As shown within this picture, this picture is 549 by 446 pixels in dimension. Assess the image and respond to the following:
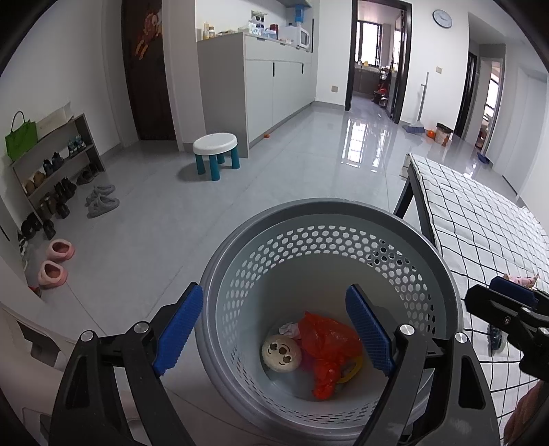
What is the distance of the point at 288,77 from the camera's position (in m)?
1.520

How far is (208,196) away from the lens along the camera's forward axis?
1038mm

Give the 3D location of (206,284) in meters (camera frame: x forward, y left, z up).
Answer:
(0.173, 0.060, -0.048)

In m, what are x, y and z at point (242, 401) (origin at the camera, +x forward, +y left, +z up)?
(0.104, 0.022, -0.115)

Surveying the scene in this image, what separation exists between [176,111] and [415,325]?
1693 millimetres

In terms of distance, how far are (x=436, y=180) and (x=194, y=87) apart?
1415 millimetres

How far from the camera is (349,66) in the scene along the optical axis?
6.918 feet

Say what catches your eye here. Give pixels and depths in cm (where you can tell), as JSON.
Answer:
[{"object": "checked table", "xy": [480, 223]}, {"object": "round white face toy", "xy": [281, 353], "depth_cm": 31.5}, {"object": "shoe rack", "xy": [55, 165]}, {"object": "red plastic bag", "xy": [329, 343], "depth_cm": 27.7}, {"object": "grey perforated bin", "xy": [309, 208], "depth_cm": 25.5}]

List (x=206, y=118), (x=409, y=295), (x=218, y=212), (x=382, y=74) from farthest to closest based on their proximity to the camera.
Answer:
(x=382, y=74), (x=206, y=118), (x=218, y=212), (x=409, y=295)

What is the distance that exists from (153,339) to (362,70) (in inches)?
194.71

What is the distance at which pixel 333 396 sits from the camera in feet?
0.850

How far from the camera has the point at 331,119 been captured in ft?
7.051

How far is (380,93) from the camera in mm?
3269

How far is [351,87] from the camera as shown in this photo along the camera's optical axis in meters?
2.350

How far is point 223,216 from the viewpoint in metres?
0.930

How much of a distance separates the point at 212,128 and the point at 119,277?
109.2 cm

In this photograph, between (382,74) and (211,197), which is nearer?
(211,197)

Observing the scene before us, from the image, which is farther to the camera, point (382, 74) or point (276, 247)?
point (382, 74)
